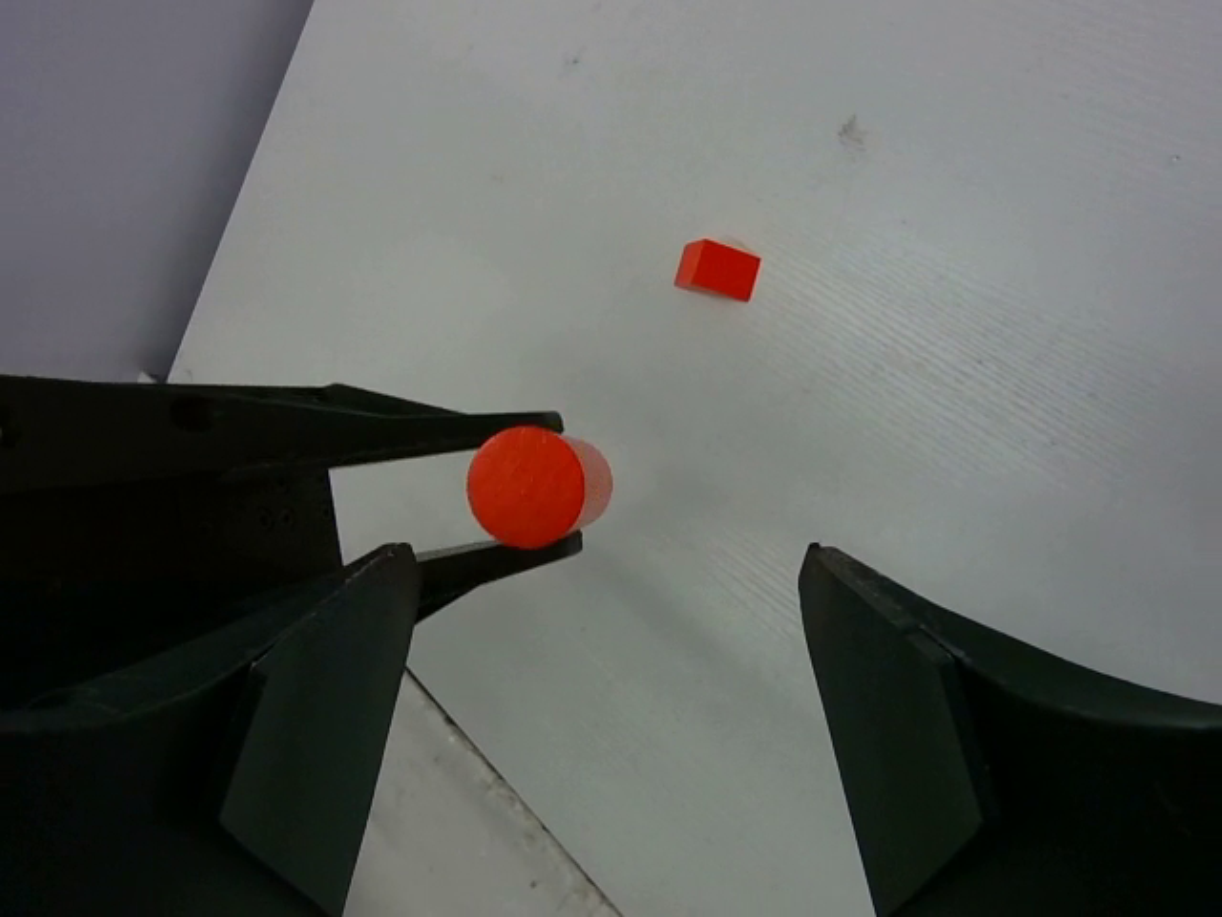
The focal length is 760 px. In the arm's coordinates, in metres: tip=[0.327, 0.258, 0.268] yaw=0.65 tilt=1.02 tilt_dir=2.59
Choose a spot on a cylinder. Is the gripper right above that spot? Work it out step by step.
Cylinder: pixel (537, 488)
Spot straight below the gripper: (878, 525)
Error right in the picture ≈ -0.013 m
Error up in the picture ≈ 0.014 m
Picture right, in the arm's axes = (cos(yaw), sin(yaw)) = (cos(0.65), sin(0.65)) = (0.796, 0.605)
Picture up, in the arm's axes = (-sin(yaw), cos(yaw)) = (-0.605, 0.796)
Move = error right · picture right + error up · picture up = -0.013 · (0.796, 0.605) + 0.014 · (-0.605, 0.796) = (-0.019, 0.003) m
Target = tip + move = (0.327, 0.258) + (-0.019, 0.003) = (0.308, 0.261) m
Length of the move = √((-0.019)² + 0.003²) = 0.019 m
Lined up (within 0.02 m)? 0.019 < 0.02, so yes
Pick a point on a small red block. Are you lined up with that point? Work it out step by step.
Small red block: pixel (716, 268)
Spot straight below the gripper: (878, 525)
Error right in the picture ≈ -0.077 m
Error up in the picture ≈ 0.138 m
Picture right, in the arm's axes = (cos(yaw), sin(yaw)) = (cos(0.65), sin(0.65)) = (0.796, 0.605)
Picture up, in the arm's axes = (-sin(yaw), cos(yaw)) = (-0.605, 0.796)
Move = error right · picture right + error up · picture up = -0.077 · (0.796, 0.605) + 0.138 · (-0.605, 0.796) = (-0.145, 0.063) m
Target = tip + move = (0.327, 0.258) + (-0.145, 0.063) = (0.182, 0.321) m
Length of the move = √((-0.145)² + 0.063²) = 0.158 m
Lined up (within 0.02 m)? 0.158 ≥ 0.02, so no
